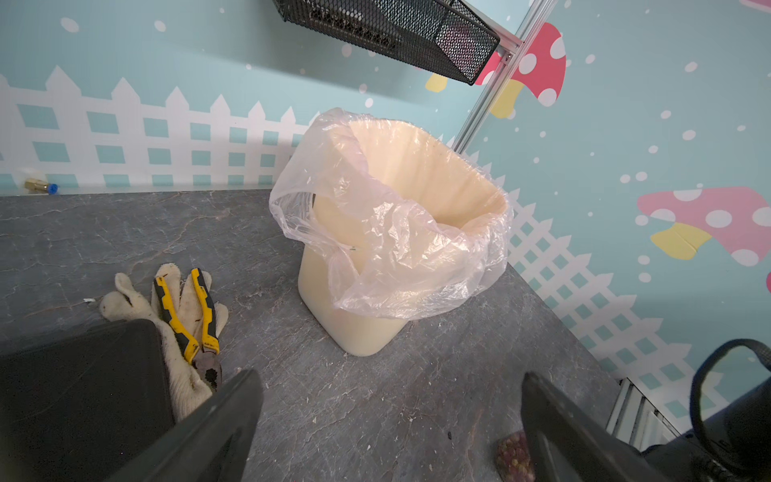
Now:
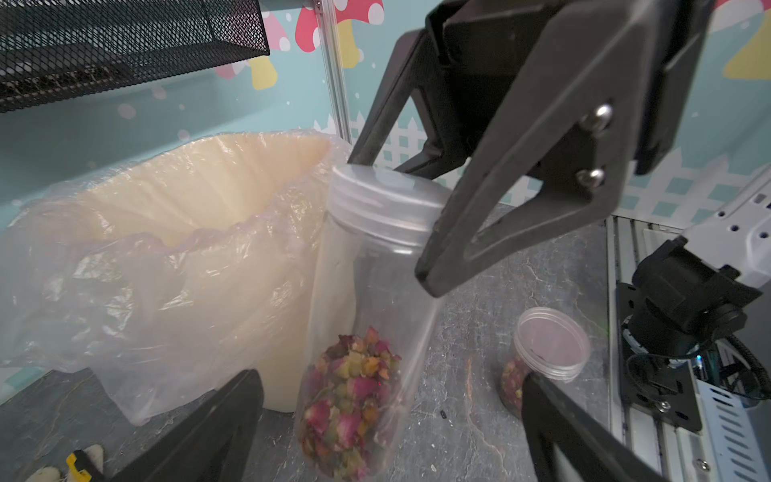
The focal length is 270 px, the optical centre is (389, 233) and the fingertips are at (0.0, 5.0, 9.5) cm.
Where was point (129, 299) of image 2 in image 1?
[405, 244]
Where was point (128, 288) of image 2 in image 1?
[407, 237]
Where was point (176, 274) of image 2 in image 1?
[435, 248]
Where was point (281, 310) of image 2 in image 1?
[443, 300]
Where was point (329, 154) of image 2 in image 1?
[504, 211]
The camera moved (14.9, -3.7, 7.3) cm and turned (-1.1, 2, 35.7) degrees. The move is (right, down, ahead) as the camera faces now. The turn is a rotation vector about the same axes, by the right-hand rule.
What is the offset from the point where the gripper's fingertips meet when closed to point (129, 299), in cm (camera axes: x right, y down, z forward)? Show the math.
Match in image 1: (405, 244)
Lens distortion: small
Corrected for the turn = (405, 244) rotated by (1.1, -2, -35.7) degrees = (398, 231)
Parallax in x = 398 − 129 = 269 px
Pixels from centre = 398 − 389 = 9 px
Depth = (focal length × move right − pixels from centre × move ahead) ÷ parallax = (270 × 14.9 − 9 × 7.3) ÷ 269 = (4023 − 65.7) ÷ 269 = 3957.3 ÷ 269 = 14.7 cm
Right of the camera ≈ -14.2 cm
Down from the camera ≈ 3.4 cm
Offset = (right, down, depth) − fingertips = (-14.2, 3.4, 14.7) − (0.0, 5.0, 9.5) = (-14.2, -1.6, 5.2) cm
Would closing now pinch that exact spot? no
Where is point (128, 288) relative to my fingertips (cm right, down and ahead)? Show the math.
Match in image 1: (407, 237)
Lens distortion: small
Corrected for the turn = (407, 237) rotated by (1.1, -2, -35.7) degrees = (396, 224)
Parallax in x = 396 − 128 = 268 px
Pixels from centre = 396 − 389 = 7 px
Depth = (focal length × move right − pixels from centre × move ahead) ÷ parallax = (270 × 14.9 − 7 × 7.3) ÷ 268 = (4023 − 51.1) ÷ 268 = 3971.9 ÷ 268 = 14.8 cm
Right of the camera ≈ -14.4 cm
Down from the camera ≈ 2.8 cm
Offset = (right, down, depth) − fingertips = (-14.4, 2.8, 14.8) − (0.0, 5.0, 9.5) = (-14.4, -2.2, 5.3) cm
Would closing now pinch that exact spot? no
